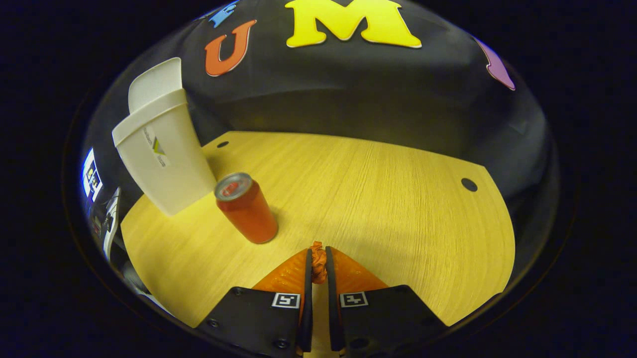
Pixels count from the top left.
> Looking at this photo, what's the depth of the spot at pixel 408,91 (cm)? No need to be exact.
Estimated at 29 cm.
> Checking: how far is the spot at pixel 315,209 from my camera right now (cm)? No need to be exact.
28 cm, roughly.
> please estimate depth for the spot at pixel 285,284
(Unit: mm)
It's about 78 mm away.
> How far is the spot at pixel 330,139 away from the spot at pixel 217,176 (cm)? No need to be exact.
roughly 37 cm
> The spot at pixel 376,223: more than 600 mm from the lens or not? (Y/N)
N
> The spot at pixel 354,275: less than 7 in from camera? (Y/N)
Y
